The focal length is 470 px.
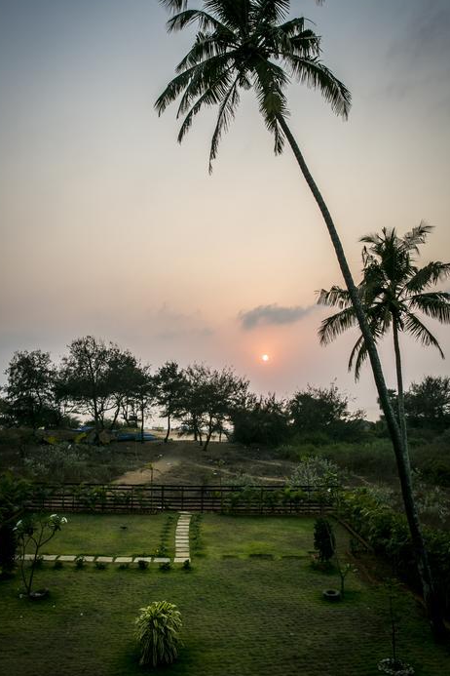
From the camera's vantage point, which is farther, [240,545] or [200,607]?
[240,545]

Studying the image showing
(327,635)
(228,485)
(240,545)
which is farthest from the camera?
(228,485)

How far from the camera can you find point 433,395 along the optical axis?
184ft

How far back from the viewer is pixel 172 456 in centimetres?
4394

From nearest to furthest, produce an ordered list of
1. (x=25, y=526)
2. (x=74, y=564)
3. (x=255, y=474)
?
(x=25, y=526)
(x=74, y=564)
(x=255, y=474)

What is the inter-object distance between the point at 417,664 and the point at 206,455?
117ft

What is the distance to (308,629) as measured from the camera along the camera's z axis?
447 inches

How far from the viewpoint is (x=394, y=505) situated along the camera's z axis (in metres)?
25.2

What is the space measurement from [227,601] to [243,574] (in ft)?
7.51

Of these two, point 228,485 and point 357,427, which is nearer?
point 228,485

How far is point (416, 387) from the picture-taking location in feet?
191

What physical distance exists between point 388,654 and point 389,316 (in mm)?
11675

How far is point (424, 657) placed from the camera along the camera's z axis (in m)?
10.0

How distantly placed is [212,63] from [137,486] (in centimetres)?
2049

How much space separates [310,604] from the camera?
12910mm

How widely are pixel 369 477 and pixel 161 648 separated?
28.9 meters

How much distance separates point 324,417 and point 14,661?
4764 cm

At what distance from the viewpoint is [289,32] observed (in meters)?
13.1

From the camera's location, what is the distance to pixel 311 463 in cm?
3546

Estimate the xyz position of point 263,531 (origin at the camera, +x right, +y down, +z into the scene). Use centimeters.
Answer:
(171, 861, 2104)

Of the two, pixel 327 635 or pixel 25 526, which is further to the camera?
pixel 25 526

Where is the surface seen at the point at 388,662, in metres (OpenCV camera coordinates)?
(3.33, 6.62, 9.67)

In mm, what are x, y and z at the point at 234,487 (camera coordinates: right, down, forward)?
(493, 7998, 25263)
